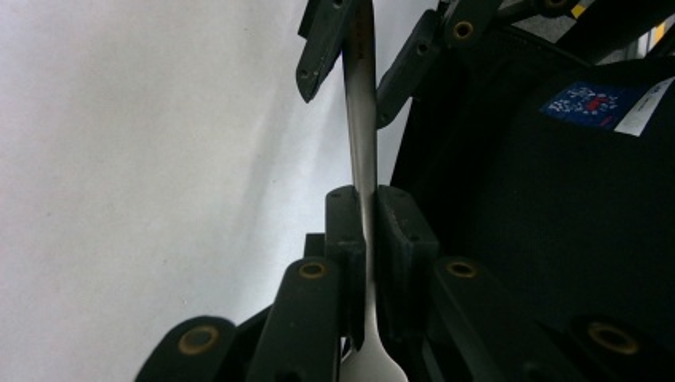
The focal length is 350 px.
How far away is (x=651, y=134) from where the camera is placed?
189mm

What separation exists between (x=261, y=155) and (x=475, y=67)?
0.17 metres

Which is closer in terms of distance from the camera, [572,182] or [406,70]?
[406,70]

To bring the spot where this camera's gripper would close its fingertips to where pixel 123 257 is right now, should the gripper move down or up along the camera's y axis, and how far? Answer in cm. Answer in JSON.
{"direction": "down", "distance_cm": 2.2}

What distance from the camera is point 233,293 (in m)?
0.16

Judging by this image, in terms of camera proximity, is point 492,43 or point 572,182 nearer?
point 572,182

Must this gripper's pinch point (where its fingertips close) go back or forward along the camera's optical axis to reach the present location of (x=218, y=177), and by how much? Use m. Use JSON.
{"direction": "forward", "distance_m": 0.050}

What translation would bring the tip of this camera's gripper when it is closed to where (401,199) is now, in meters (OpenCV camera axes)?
(0.007, -0.005, -0.024)

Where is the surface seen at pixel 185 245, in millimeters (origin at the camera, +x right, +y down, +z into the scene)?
(-70, 25, 158)

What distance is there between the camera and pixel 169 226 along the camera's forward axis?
0.16 meters

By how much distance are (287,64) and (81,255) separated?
0.13 meters

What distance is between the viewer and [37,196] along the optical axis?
0.15 m

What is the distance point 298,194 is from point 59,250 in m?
0.11

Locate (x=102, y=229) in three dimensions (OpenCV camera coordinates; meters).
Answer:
(-0.104, 0.017, 0.152)

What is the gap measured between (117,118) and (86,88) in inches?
0.74

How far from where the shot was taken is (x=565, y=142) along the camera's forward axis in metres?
0.21

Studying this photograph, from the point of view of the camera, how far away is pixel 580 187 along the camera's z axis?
19.8cm

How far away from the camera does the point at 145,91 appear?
0.525ft

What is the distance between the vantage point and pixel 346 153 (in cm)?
17.5

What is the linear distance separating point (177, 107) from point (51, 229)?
0.08 metres

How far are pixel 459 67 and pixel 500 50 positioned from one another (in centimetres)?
5.8

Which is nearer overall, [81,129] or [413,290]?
[413,290]

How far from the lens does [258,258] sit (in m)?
0.16

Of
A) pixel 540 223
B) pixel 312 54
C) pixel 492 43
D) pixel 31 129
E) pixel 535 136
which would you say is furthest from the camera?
pixel 492 43

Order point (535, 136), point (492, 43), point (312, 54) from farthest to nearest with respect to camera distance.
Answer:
point (492, 43) → point (535, 136) → point (312, 54)

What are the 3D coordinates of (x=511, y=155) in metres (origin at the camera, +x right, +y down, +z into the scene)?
(0.111, -0.023, 0.219)

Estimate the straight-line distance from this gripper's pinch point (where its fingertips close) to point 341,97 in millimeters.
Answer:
84
